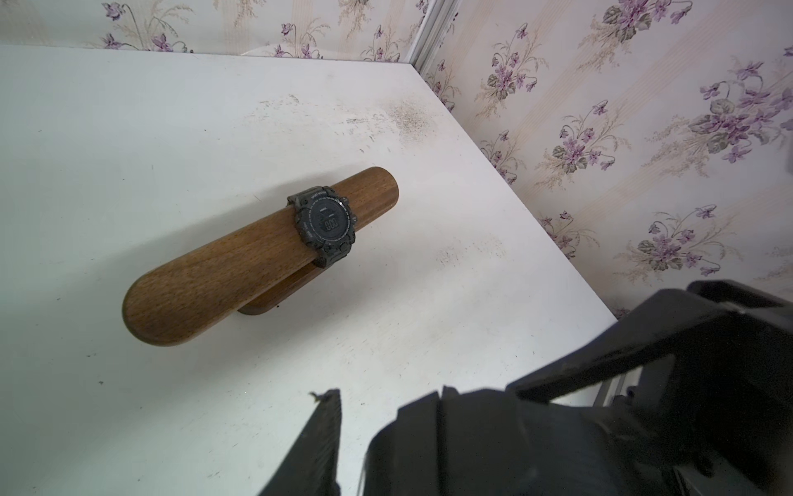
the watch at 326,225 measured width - 5 centimetres
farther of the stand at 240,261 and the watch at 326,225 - The watch
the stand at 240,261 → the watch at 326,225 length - 7 centimetres
